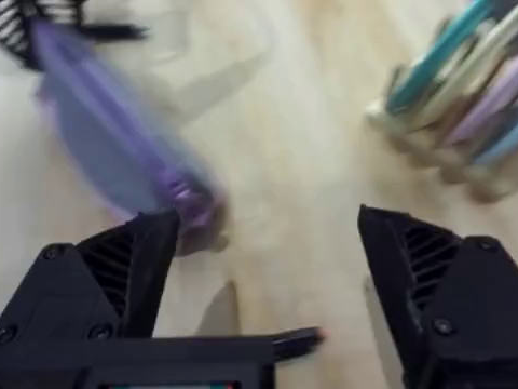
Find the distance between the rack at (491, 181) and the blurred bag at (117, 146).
about 27.4 cm

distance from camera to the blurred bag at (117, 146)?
about 26.0 cm

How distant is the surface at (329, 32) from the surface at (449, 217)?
about 22.5 cm

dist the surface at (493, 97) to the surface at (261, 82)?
about 21.0 cm

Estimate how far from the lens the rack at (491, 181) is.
about 29.8 cm

